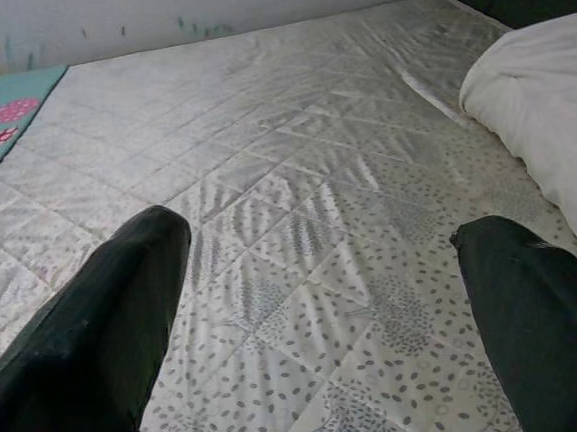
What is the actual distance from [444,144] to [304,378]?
0.49 m

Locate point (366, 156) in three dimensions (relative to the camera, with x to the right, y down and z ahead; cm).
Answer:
(13.8, -10.6, 72.2)

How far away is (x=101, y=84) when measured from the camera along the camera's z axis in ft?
3.88

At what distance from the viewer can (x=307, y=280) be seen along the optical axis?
0.53 m

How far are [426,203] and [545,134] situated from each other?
0.18 metres

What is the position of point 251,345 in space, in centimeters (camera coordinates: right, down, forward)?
(-4.2, 15.0, 47.2)

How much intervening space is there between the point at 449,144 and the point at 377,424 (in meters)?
0.51

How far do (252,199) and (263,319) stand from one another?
237mm

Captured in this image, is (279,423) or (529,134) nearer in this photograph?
(279,423)

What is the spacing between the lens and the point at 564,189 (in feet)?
1.66

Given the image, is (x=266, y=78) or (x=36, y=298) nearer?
(x=36, y=298)

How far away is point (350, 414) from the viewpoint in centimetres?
39.9

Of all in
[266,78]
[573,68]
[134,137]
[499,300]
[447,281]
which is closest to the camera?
[499,300]

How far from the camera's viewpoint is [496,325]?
0.281 ft

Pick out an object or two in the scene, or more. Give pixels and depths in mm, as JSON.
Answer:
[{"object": "quilted mattress", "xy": [301, 205], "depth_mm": 646}]

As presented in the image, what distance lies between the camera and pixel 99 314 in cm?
6.0

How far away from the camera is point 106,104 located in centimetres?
107.3

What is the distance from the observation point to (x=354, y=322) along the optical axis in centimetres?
47.4
